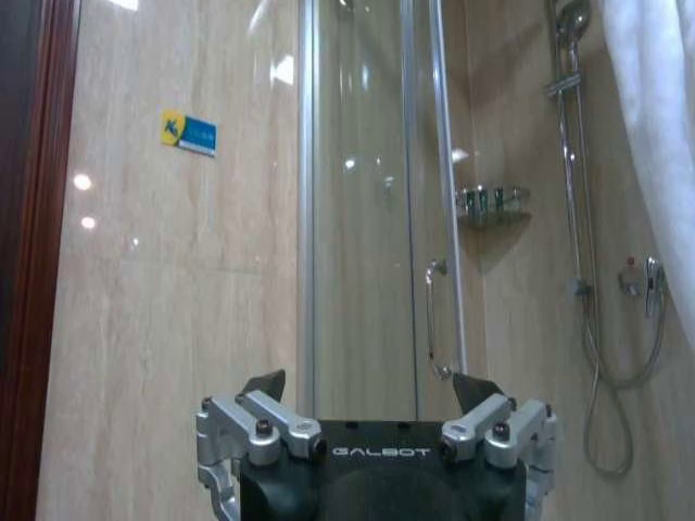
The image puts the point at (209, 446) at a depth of 15 cm.
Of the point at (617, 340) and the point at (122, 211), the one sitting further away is the point at (617, 340).
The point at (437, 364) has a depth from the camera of 60 cm.
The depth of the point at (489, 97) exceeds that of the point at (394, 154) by 73 cm.
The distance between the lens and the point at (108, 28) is 74 cm.
